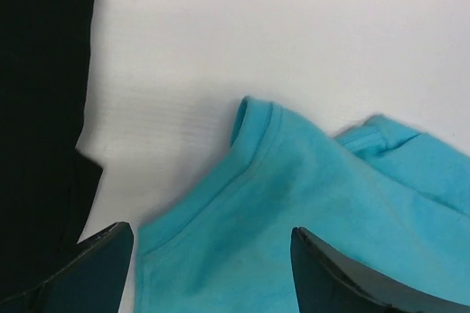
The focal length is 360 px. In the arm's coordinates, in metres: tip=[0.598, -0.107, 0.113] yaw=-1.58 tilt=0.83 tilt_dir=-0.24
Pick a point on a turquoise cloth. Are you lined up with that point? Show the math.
Turquoise cloth: pixel (392, 197)
Spot straight below the gripper: (183, 208)
Error right in the image: about 0.161 m
Error up in the image: about 0.004 m
Image right, in the arm's axes = (cos(yaw), sin(yaw)) = (cos(-1.58), sin(-1.58)) = (-0.009, -1.000)
Image up, in the arm's axes = (-sin(yaw), cos(yaw)) = (1.000, -0.009)
Move = error right * image right + error up * image up = 0.161 * (-0.009, -1.000) + 0.004 * (1.000, -0.009) = (0.003, -0.161) m
New position = tip + move = (0.598, -0.107) + (0.003, -0.161) = (0.601, -0.268) m
Distance to move = sqrt(0.003^2 + (-0.161)^2) = 0.161 m
Lined up (within 0.02 m)? 0.161 >= 0.02, so no
